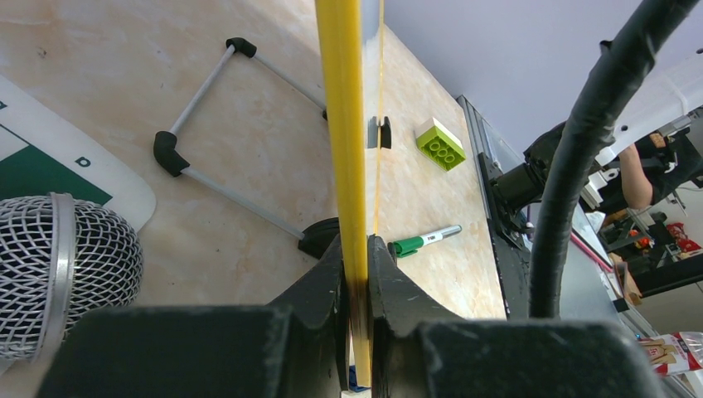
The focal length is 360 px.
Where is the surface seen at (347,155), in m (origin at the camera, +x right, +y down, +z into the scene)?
(-0.002, -0.009, 0.072)

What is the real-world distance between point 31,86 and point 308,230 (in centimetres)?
15.7

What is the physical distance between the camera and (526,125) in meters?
0.848

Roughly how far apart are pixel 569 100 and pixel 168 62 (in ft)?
2.739

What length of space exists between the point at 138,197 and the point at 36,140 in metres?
0.045

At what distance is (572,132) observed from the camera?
0.079 metres

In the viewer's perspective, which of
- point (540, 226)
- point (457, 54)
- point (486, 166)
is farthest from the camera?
point (457, 54)

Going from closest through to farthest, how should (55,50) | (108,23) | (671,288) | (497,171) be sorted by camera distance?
(55,50) → (108,23) → (497,171) → (671,288)

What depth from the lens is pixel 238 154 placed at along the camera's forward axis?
23.6cm

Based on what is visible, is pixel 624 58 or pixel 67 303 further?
pixel 67 303

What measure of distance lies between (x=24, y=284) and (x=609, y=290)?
3.468 feet

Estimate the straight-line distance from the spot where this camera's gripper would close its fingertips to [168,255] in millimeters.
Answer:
93

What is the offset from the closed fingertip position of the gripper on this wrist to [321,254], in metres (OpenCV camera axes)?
(-0.024, 0.017, 0.087)

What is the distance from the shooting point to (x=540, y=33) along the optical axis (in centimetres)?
71.2

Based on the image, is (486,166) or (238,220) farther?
(486,166)

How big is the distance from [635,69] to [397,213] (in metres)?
0.280

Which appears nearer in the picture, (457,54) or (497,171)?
(497,171)

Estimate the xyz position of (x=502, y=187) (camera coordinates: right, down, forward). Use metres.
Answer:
(0.230, -0.017, 0.565)

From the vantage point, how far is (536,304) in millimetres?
96

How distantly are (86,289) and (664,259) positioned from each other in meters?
6.275

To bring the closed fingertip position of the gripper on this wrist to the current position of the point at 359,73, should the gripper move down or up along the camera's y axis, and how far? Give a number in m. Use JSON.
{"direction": "up", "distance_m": 0.041}

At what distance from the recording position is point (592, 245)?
92.0cm

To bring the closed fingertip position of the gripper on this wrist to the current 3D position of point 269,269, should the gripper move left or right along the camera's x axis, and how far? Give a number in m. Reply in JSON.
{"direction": "left", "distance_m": 0.051}

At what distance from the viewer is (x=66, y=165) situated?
0.157 metres

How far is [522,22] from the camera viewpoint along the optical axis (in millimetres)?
703

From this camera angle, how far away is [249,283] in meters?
0.194

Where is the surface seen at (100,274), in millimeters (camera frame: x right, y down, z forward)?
(-77, 23, 106)
